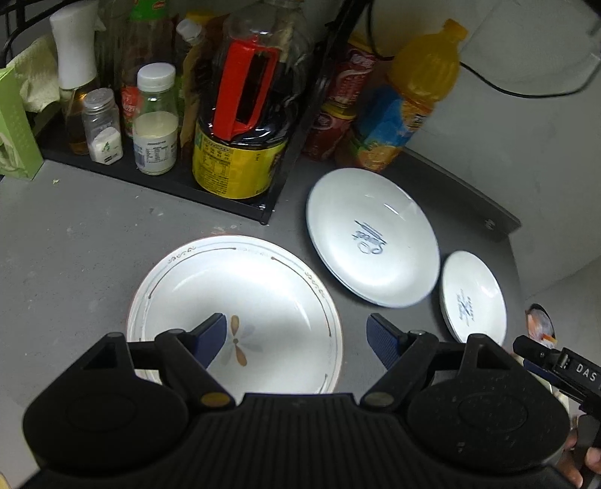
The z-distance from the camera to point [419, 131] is 0.41 m.
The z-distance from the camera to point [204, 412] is 0.06 m.
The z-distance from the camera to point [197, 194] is 0.29 m.
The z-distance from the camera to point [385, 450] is 0.04 m.
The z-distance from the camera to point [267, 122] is 0.23 m.
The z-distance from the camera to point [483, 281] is 0.40 m.
